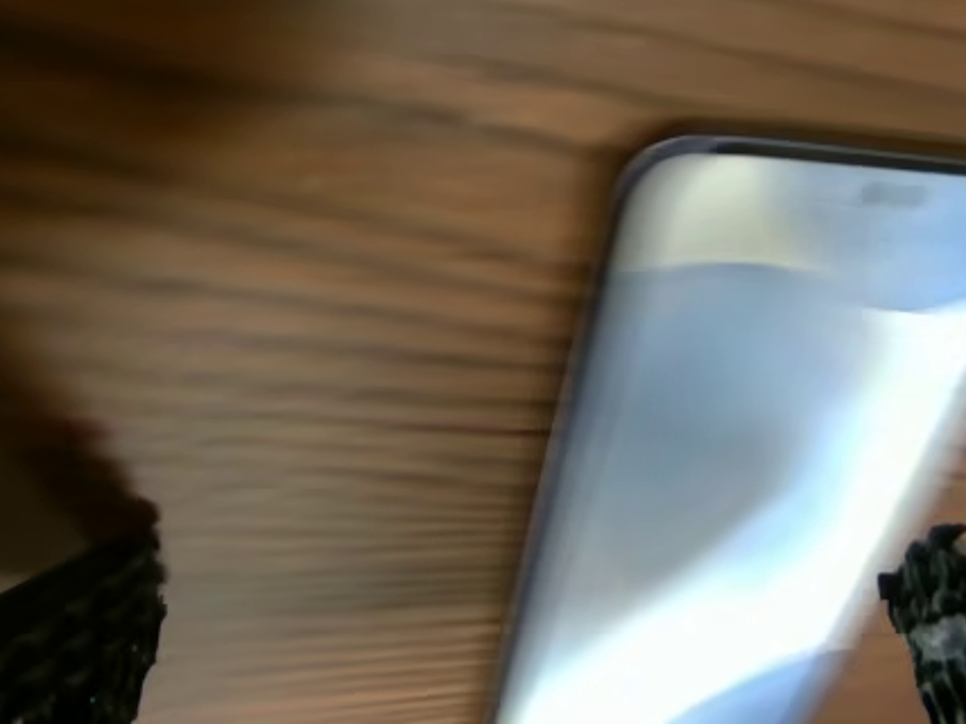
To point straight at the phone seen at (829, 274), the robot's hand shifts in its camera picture up.
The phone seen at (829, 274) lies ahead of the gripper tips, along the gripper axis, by 2.5 cm.
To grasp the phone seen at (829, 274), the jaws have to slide right.
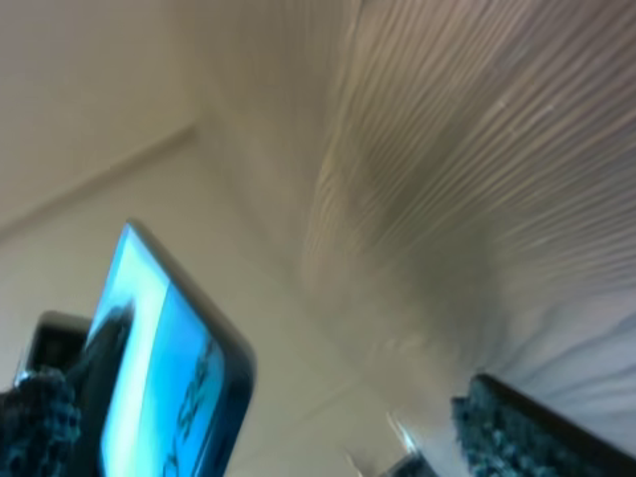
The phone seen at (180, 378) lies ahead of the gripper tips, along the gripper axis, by 2.6 cm.
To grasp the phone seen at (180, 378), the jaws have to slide left.
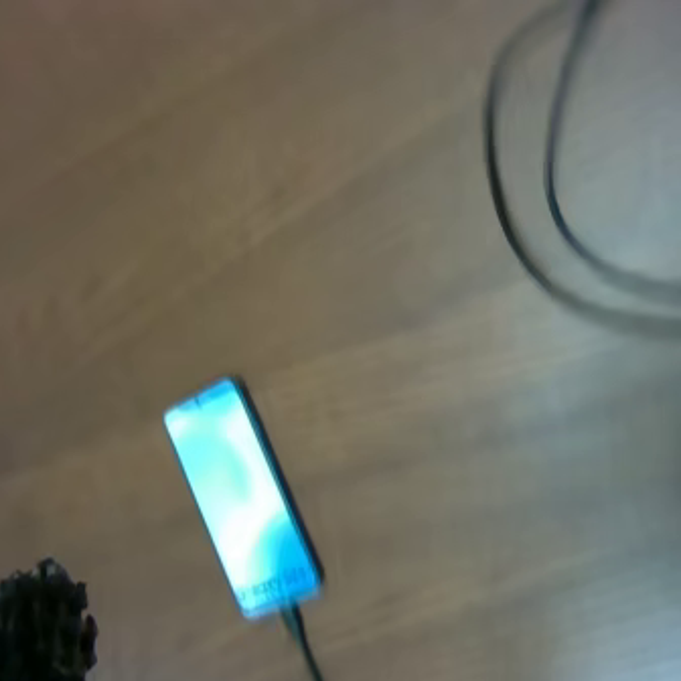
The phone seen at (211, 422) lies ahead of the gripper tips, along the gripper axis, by 34.1 cm.
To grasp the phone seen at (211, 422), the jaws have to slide left.
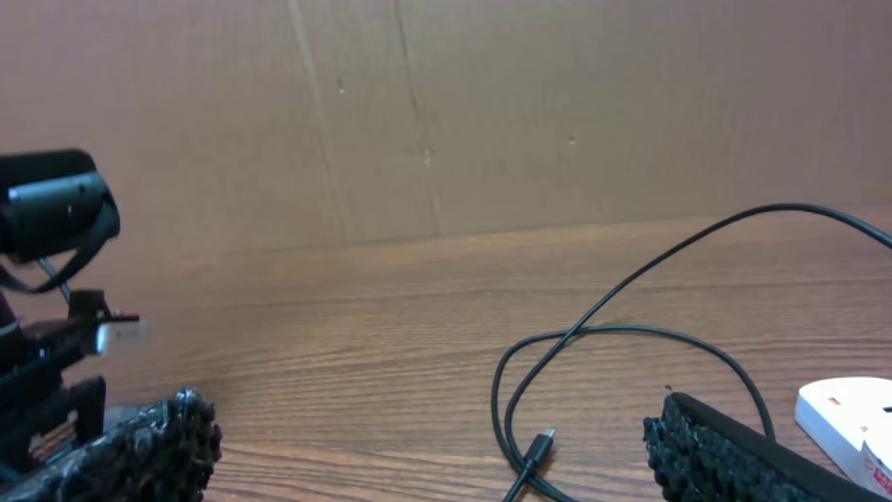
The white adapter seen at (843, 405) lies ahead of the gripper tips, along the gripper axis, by 13.3 cm.
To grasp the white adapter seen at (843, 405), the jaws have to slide right.
